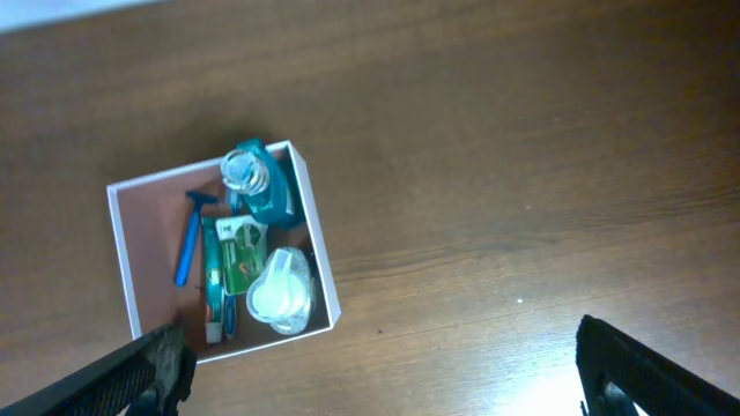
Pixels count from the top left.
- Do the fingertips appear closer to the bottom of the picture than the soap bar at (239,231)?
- yes
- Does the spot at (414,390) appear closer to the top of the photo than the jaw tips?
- no
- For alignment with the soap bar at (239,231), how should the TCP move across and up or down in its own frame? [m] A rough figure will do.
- 0.15 m to the left, then 0.13 m down
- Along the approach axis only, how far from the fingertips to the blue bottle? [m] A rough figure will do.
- 0.21 m
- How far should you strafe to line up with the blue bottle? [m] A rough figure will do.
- 0.09 m to the left
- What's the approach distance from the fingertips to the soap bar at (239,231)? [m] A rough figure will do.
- 0.30 m
